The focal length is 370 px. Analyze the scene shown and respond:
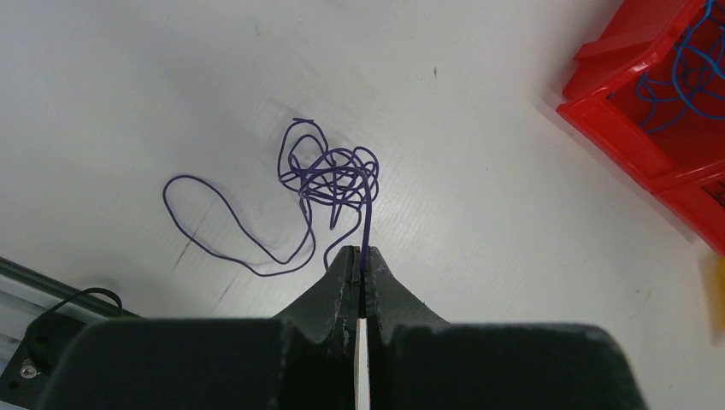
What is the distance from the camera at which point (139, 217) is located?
0.852 feet

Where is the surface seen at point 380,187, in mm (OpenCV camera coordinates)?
(11, -13, 290)

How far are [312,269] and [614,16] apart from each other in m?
0.317

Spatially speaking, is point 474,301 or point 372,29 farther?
point 474,301

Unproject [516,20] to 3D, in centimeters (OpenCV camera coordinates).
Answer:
(11.8, -14.3, 28.7)

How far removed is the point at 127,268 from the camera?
264 millimetres

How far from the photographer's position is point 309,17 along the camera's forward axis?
257mm

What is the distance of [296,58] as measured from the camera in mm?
260

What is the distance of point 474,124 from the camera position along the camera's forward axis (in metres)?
0.297

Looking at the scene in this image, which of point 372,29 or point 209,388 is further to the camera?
point 372,29

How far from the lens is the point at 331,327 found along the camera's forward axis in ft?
0.231

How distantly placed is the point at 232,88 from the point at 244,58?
2.2 cm

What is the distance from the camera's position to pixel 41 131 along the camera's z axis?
238 millimetres

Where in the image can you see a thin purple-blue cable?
[329, 175]

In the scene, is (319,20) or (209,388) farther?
(319,20)

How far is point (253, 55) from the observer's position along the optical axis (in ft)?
0.835

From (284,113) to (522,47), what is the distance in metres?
0.193

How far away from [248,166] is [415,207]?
132 mm
